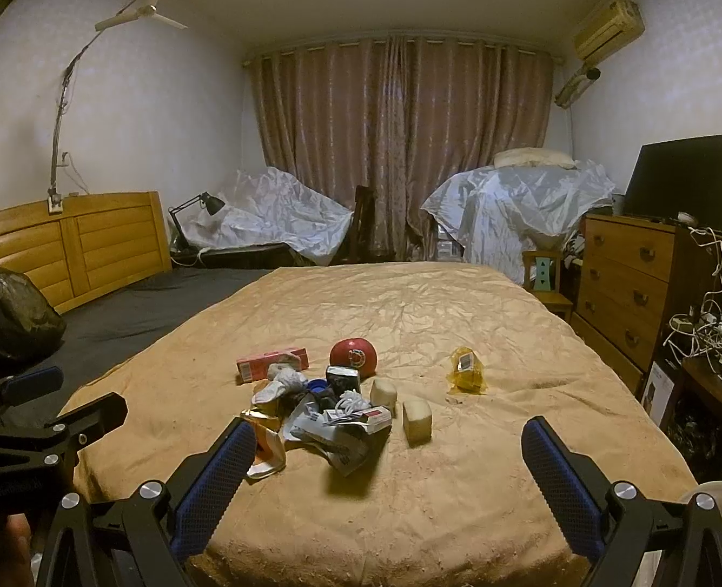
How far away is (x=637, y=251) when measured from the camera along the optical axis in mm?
1025

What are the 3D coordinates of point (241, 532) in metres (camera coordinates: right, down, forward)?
(-0.124, 0.227, 0.246)

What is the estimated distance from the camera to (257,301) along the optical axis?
1076mm

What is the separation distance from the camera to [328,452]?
0.346 meters

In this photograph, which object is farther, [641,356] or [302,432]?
[641,356]

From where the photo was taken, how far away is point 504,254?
190.6cm

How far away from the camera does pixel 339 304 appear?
0.994m

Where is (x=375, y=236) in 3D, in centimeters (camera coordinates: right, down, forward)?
(10.8, -45.7, 261.5)

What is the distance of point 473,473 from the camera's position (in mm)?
311

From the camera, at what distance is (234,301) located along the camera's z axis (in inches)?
42.65

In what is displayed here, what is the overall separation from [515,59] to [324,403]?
313.1 centimetres

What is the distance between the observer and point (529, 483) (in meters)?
0.280

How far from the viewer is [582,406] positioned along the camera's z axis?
39.3 centimetres

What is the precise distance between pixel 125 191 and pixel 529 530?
2.043 metres

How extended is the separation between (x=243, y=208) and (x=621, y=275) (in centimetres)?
231.5

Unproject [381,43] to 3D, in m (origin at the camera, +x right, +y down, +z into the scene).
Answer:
(0.113, -2.163, 2.249)

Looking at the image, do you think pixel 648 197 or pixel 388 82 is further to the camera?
pixel 388 82

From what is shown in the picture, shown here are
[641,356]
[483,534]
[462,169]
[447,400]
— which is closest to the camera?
[483,534]

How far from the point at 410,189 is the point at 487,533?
2554 millimetres

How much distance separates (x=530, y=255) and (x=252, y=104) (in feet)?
8.430

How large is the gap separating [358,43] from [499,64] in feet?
3.980

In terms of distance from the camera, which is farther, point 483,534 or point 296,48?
point 296,48

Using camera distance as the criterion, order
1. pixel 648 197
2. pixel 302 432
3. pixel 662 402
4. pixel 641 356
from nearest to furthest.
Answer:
1. pixel 302 432
2. pixel 662 402
3. pixel 641 356
4. pixel 648 197
